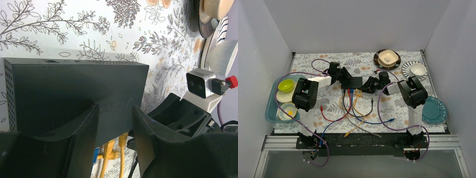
The distance between the lens and the switch seen at <74, 81> is 4.9 in.
The distance between the lens and the spot at <39, 12> is 4.3 in.
The distance between the lens and the spot at <214, 90> is 8.9 in.
The distance between the lens and the spot at <110, 117> is 6.8 in.
The distance between the lens and the spot at <12, 104> is 4.0 in.
The distance between the lens and the spot at <200, 41> is 16.0 in.
The real-world distance between the spot at <195, 58> and the switch seen at <74, 81> is approximately 16.0 in.
Of the spot at <29, 19> and the spot at <195, 58>, the camera is closer to the spot at <29, 19>.
